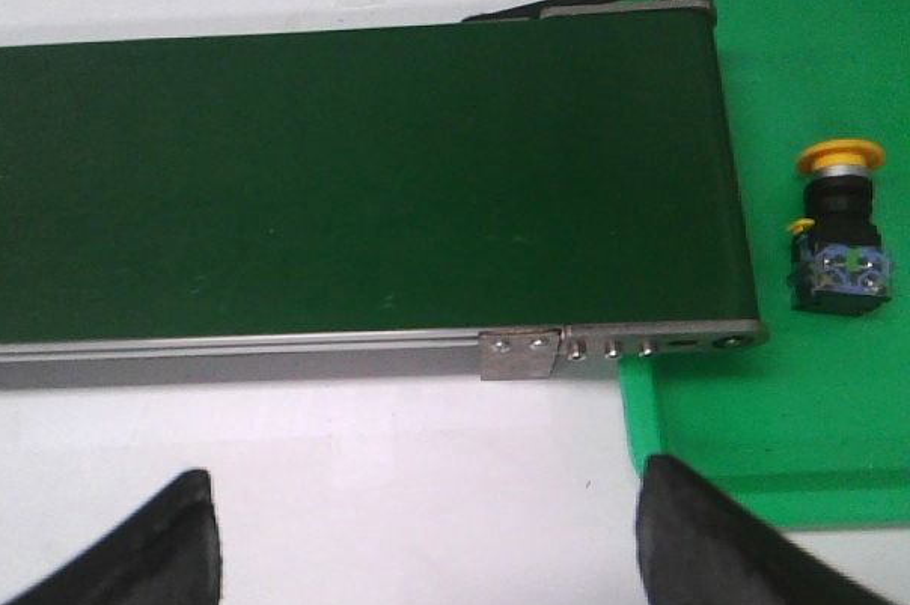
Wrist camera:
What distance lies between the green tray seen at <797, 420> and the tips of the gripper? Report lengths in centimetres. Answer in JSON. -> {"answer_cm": 27.9}
